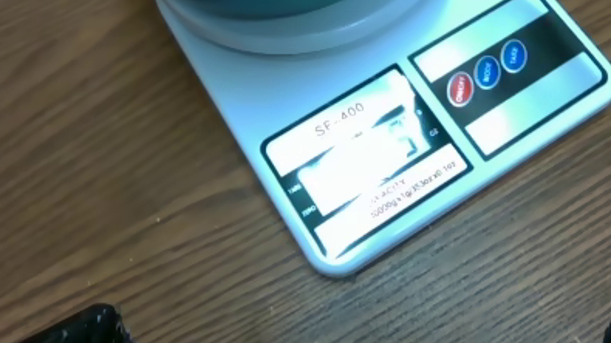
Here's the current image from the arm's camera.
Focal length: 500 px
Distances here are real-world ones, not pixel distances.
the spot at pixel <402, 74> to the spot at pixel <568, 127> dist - 7.2 cm
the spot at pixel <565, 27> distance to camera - 20.6 cm
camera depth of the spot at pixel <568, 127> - 19.5 cm
